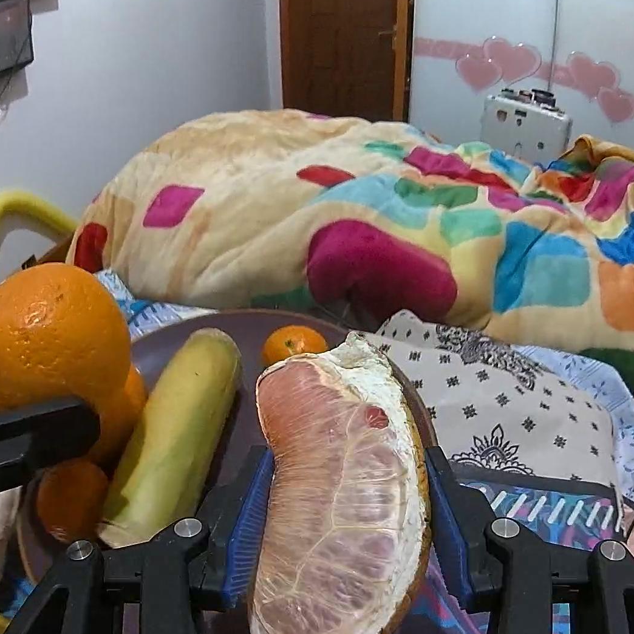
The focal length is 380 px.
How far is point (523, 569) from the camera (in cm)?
6.1
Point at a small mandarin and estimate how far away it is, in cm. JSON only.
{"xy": [294, 343], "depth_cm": 17.4}
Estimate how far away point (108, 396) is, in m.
0.093
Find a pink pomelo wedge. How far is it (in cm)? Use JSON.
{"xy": [342, 510], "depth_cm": 9.6}
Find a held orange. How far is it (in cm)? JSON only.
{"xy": [44, 346], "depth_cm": 7.7}
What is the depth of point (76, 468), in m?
0.114
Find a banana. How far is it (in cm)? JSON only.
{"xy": [178, 431], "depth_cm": 13.1}
